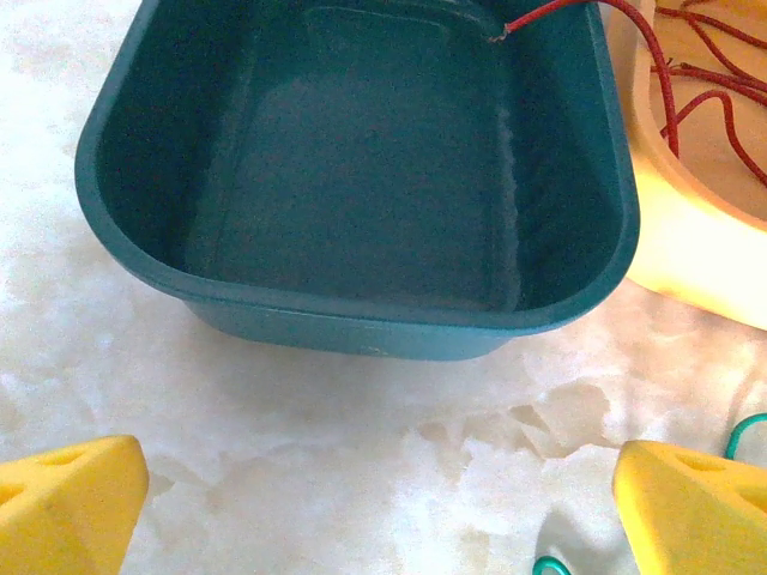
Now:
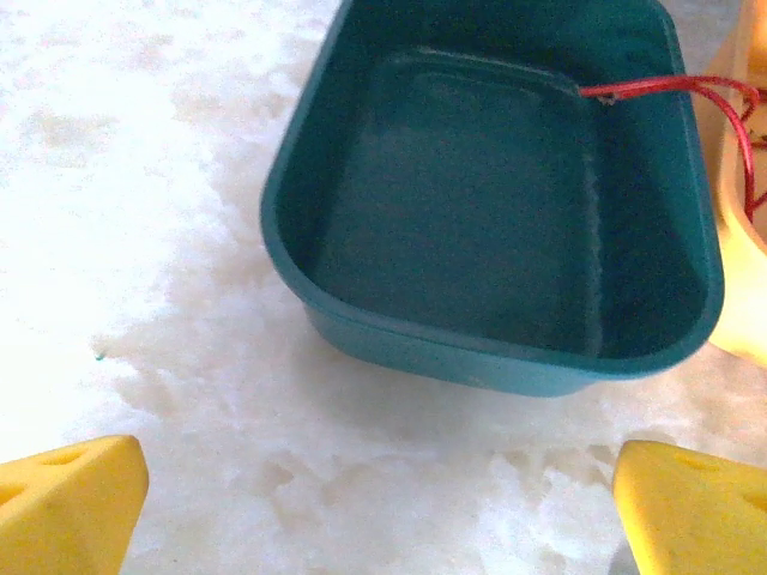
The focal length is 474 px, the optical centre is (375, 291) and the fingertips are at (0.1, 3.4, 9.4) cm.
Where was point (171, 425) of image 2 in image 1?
[17, 441]
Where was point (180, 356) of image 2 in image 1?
[27, 356]
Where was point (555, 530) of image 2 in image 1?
[477, 505]
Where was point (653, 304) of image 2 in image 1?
[570, 243]
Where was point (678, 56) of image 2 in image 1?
out of view
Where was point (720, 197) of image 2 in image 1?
[635, 119]
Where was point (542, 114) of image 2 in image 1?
[450, 47]
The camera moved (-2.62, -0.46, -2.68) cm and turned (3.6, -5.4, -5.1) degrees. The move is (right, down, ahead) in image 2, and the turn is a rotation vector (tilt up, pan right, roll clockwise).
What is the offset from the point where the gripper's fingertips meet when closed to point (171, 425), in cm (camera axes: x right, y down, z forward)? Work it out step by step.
Same point in image 1: (17, 441)
Lens distortion: small
Without the rotation = (17, 441) rotated by (-3.6, 5.4, 5.1) degrees = (64, 434)
Disparity in x = 64 - 171 = -107 px
Pixels from centre = 64 - 375 = -311 px
Depth = (focal length * move right - pixels from centre * move ahead) / disparity = (474 * (-2.62) - (-311) * (-2.68)) / (-107) = (-1241.88 - 833.48) / (-107) = -2075.36 / (-107) = 19.4 cm
Right of the camera = (x - centre x) * depth / focal length = (171 - 375) * 19.4 / 474 = -8.3 cm
Down from the camera = (y - centre y) * depth / focal length = (425 - 291) * 19.4 / 474 = 5.5 cm
From the fingertips = (right, down, depth) - fingertips = (-8.3, 5.5, 19.4) - (0.1, 3.4, 9.4) = (-8.4, 2.1, 10.0) cm
If I closed now, would that point be between the fingertips? no
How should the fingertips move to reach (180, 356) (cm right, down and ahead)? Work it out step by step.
Same point in image 1: (27, 356)
Lens distortion: small
Without the rotation = (27, 356) rotated by (-3.6, 5.4, 5.1) degrees = (84, 354)
Disparity in x = 84 - 180 = -96 px
Pixels from centre = 84 - 375 = -291 px
Depth = (focal length * move right - pixels from centre * move ahead) / disparity = (474 * (-2.62) - (-291) * (-2.68)) / (-96) = (-1241.88 - 779.88) / (-96) = -2021.76 / (-96) = 21.1 cm
Right of the camera = (x - centre x) * depth / focal length = (180 - 375) * 21.1 / 474 = -8.7 cm
Down from the camera = (y - centre y) * depth / focal length = (356 - 291) * 21.1 / 474 = 2.9 cm
From the fingertips = (right, down, depth) - fingertips = (-8.7, 2.9, 21.1) - (0.1, 3.4, 9.4) = (-8.8, -0.5, 11.7) cm
If I closed now, would that point be between the fingertips? no
